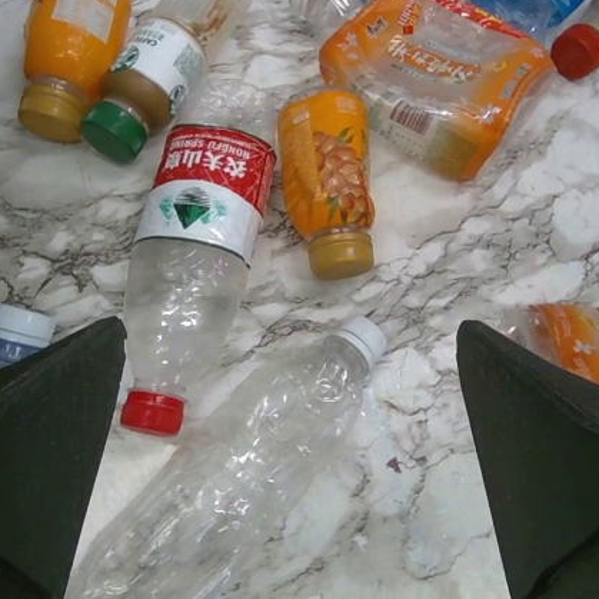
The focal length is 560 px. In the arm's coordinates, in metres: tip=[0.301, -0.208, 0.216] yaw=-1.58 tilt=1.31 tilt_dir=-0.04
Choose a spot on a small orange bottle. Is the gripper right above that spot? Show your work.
Small orange bottle: at (76, 26)
Going straight down, the gripper lands at: (259, 437)
Gap right in the picture: about -0.131 m
Gap up in the picture: about 0.244 m
Picture right, in the arm's axes = (cos(yaw), sin(yaw)) = (cos(-1.58), sin(-1.58)) = (-0.009, -1.000)
Picture up, in the arm's axes = (-sin(yaw), cos(yaw)) = (1.000, -0.009)
Move = gap right * picture right + gap up * picture up = -0.131 * (-0.009, -1.000) + 0.244 * (1.000, -0.009) = (0.245, 0.129) m
Target = tip + move = (0.301, -0.208) + (0.245, 0.129) = (0.546, -0.079) m
Distance to move = sqrt(0.245^2 + 0.129^2) = 0.277 m
Lined up (within 0.02 m)? 0.277 >= 0.02, so no
